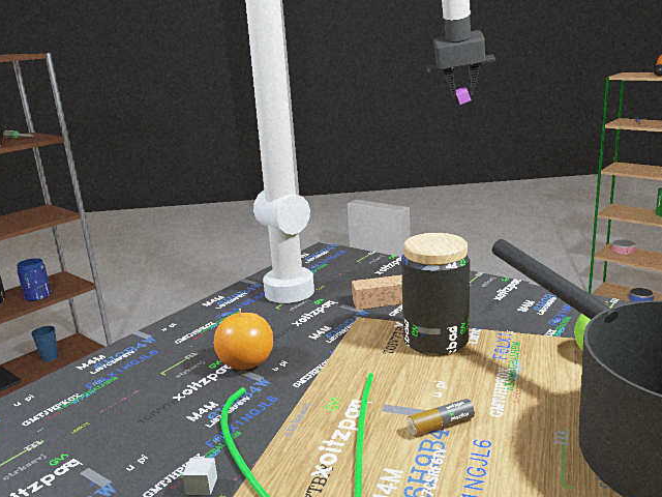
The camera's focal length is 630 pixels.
What is the depth value of the block at (x=200, y=476) in inches? Number only. Answer: 23.0
From the viewpoint of this shot, is pixel (x=539, y=402) under 20 inches away? Yes or no? Answer: no
Can you see whether the battery at (x=440, y=416) or the box at (x=377, y=292) is farther from the camera? Answer: box
The battery at (x=440, y=416) from the block at (x=200, y=476), distance in inches? Number only. Answer: 9.6
Judging from the image, how far is pixel (x=291, y=233) from the box at (x=377, y=292) in inches? Number only. Answer: 6.1
What's the camera depth reading for pixel (x=461, y=404) in inches? Number only. Answer: 25.8
Please verify whether the lens is less than 18 inches from pixel (x=264, y=175). Yes or no? Answer: no
